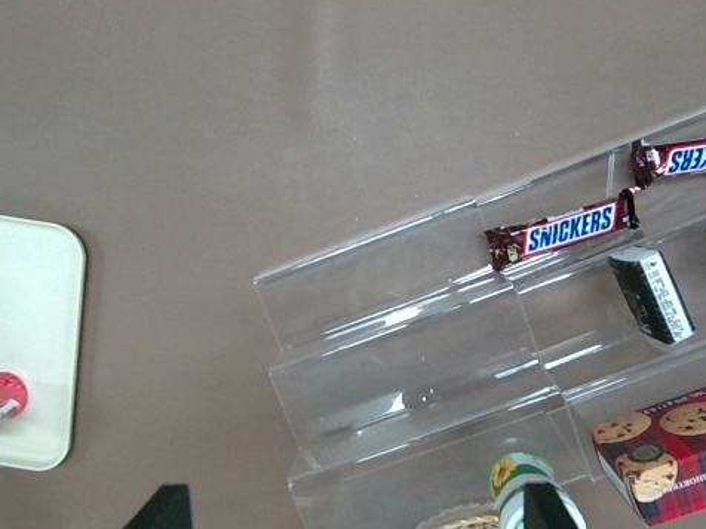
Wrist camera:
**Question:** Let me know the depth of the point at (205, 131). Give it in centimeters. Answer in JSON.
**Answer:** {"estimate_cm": 58.6}

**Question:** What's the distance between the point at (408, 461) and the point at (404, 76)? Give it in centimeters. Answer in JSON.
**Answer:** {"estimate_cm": 35.9}

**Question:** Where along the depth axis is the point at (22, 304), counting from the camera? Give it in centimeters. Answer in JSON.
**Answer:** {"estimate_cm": 61.9}

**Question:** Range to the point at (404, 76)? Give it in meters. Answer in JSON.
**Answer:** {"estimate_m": 0.566}

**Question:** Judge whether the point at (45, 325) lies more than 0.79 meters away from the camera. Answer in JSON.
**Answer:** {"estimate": false}

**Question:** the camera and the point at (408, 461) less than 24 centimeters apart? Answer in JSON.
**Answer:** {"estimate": false}

